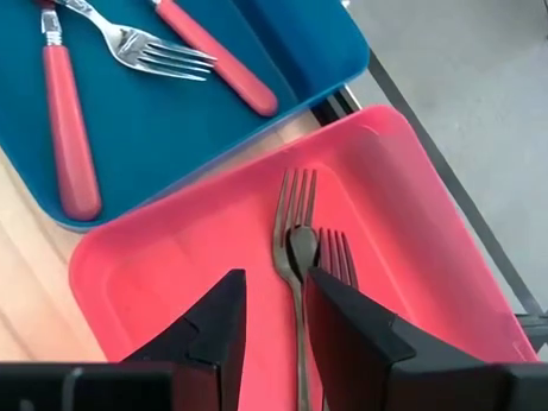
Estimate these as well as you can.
> Is the red tray seen at x=163, y=273 within 4 centimetres of the gripper's line of approach? Reply YES or NO.
NO
